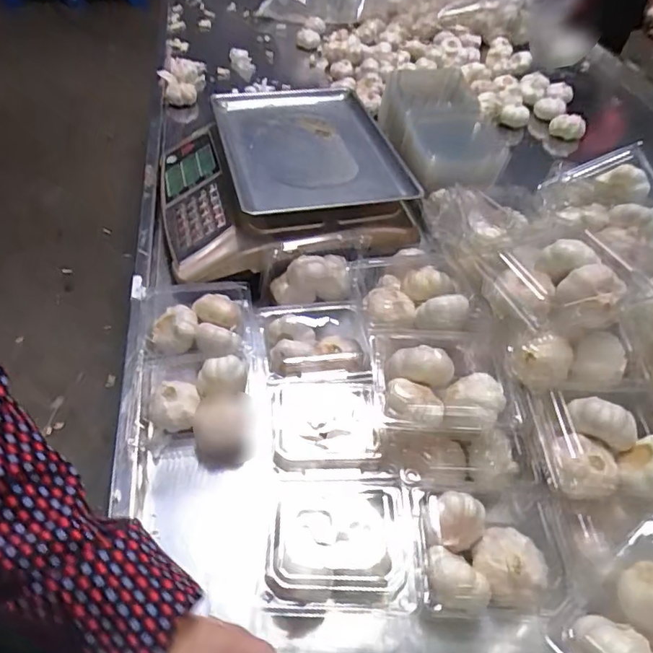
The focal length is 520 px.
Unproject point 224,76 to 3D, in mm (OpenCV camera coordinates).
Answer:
(-227, -554, 1166)

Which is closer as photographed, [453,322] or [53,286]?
[453,322]

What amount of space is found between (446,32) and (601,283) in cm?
106.5

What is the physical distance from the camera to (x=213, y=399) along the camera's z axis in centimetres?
55.0

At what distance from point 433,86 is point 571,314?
0.570m

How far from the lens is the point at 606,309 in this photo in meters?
0.496

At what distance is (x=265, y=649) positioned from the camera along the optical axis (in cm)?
37.4

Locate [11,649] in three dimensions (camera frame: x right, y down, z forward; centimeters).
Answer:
(-30.9, 31.5, 48.8)

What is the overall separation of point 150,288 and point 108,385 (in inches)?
40.53

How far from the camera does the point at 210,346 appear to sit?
580 millimetres

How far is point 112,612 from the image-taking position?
0.983 feet

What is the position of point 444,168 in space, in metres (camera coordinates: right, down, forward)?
(0.189, -0.255, 0.865)

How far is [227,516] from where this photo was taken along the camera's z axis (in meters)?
0.535

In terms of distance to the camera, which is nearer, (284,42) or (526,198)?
(526,198)

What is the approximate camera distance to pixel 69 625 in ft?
0.987

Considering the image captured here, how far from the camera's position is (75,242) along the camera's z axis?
6.175ft

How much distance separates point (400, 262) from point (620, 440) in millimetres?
326

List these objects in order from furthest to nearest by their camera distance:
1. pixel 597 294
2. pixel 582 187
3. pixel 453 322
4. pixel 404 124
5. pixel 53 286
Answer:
pixel 53 286 > pixel 404 124 > pixel 582 187 > pixel 453 322 > pixel 597 294

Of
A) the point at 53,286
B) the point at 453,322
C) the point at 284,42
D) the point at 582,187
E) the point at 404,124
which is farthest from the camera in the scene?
the point at 53,286

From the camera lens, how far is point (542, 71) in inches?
48.11

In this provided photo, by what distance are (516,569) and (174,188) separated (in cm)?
67.4

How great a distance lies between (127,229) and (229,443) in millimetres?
1735
